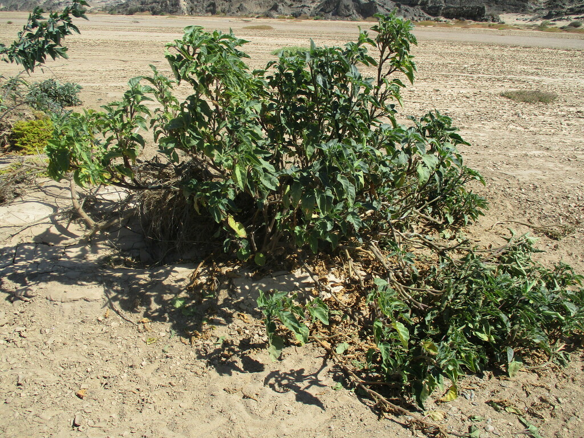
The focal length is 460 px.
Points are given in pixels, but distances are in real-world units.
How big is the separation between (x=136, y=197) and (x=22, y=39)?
5.43 feet

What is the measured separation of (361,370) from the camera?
3.05m

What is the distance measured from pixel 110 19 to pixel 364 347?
91.0ft

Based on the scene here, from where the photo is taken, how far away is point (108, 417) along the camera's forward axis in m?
2.66

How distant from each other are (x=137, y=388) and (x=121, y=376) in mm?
148

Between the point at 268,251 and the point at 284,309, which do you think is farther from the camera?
the point at 268,251

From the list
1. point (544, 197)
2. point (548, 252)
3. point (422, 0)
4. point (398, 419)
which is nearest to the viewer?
point (398, 419)

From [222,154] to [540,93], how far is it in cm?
817

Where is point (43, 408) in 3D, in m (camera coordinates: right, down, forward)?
(-1.45, 1.10, 2.69)

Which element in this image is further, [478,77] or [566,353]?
[478,77]

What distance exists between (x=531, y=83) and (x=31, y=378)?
10291 mm

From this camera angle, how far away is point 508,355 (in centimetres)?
295

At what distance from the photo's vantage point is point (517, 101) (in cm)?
833

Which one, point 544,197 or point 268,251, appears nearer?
point 268,251

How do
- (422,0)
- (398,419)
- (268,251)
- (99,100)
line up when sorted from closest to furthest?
(398,419) → (268,251) → (99,100) → (422,0)

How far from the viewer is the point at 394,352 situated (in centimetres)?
283

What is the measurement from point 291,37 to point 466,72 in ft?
28.5

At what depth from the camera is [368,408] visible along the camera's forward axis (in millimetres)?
2785

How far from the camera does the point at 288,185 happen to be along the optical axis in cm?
299

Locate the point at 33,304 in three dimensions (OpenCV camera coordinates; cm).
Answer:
(-185, 61, 330)

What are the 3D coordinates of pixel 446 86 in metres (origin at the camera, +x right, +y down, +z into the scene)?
(3.08, -2.64, 9.22)

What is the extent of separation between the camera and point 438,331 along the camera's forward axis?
3068mm

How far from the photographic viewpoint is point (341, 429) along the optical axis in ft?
8.66
